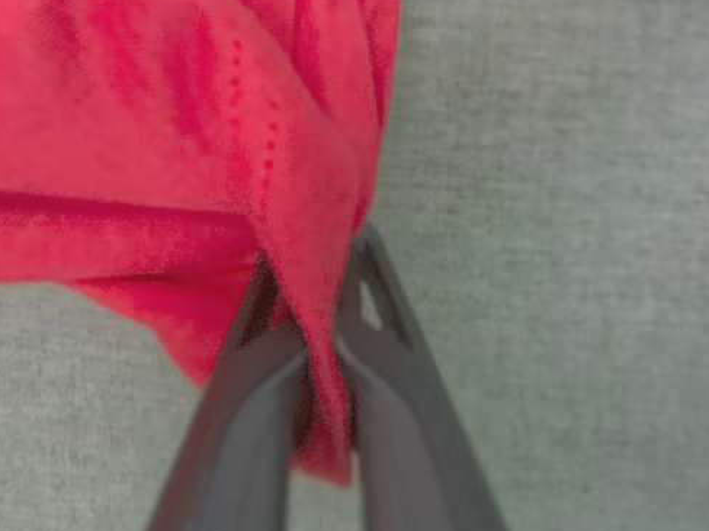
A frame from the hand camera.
Give me the depth of point (500, 2). No need to be exact. Don't use digits.
Answer: twelve centimetres
Estimate the camera's range to point (138, 376). No need to be exact. Don't use digits.
Answer: thirteen centimetres
Say which is nearer to the lens: point (192, 148) or point (102, 507).
Answer: point (192, 148)
More than 30 centimetres between the camera and point (487, 354)?
Answer: no
am i right that point (177, 158) is further from camera than point (628, 472)
Answer: no
What's the length of the vector from point (102, 507) to point (500, 2)? No need to be exact. Don't use digits.
Answer: twelve centimetres
